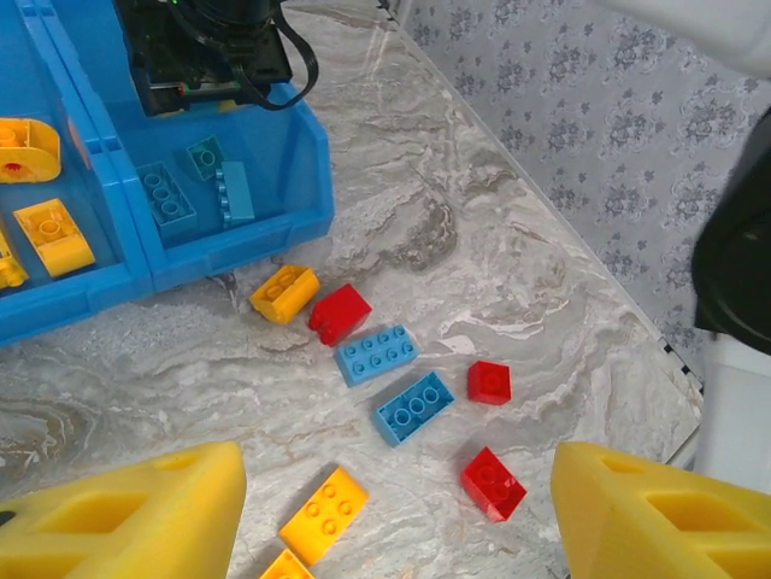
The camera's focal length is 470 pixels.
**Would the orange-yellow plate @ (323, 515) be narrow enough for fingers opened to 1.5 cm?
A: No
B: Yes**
A: No

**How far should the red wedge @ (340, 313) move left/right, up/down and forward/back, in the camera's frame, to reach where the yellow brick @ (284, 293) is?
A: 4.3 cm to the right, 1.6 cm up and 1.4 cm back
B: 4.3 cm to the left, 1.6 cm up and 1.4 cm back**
B: 4.3 cm to the left, 1.6 cm up and 1.4 cm back

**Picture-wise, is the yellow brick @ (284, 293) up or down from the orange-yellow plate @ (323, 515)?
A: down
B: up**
B: up

